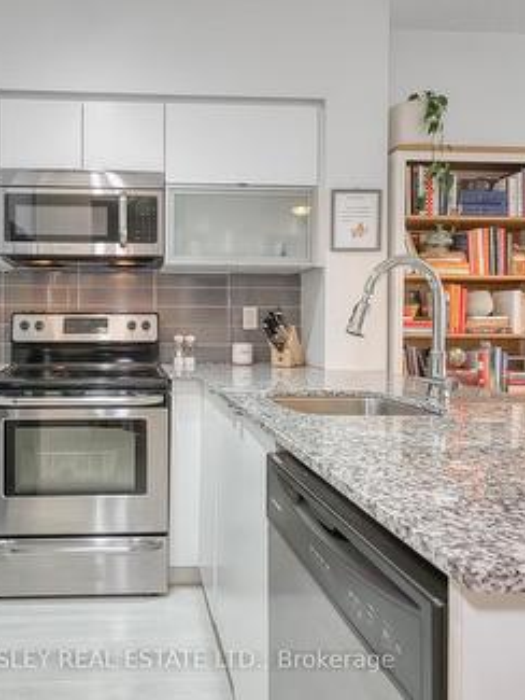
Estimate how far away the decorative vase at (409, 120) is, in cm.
295.9
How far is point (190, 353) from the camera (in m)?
3.204
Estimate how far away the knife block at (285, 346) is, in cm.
313.9
